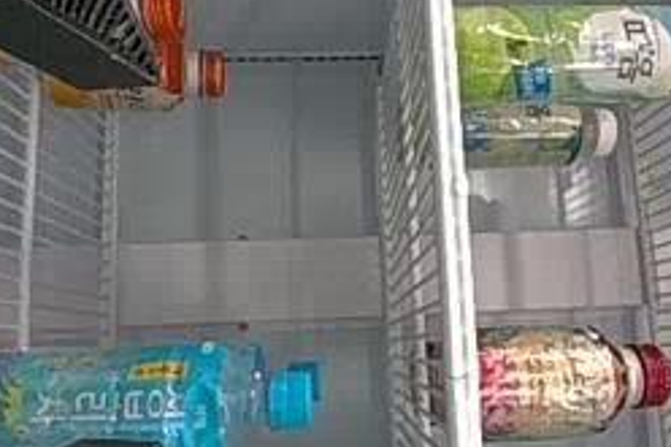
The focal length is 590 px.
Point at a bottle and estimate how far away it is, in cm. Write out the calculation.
Location: (542, 52)
Opposite edges: (599, 5), (603, 97)
Span in the image = √((603 - 599)² + (97 - 5)²) = 92 px
Physical span ≈ 5.0 cm
Depth = focal length · physical span / span in the image = 590 · 5.0 / 92 = 32.1 cm
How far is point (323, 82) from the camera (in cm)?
65.1
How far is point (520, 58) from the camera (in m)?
0.318
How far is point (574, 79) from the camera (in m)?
0.324
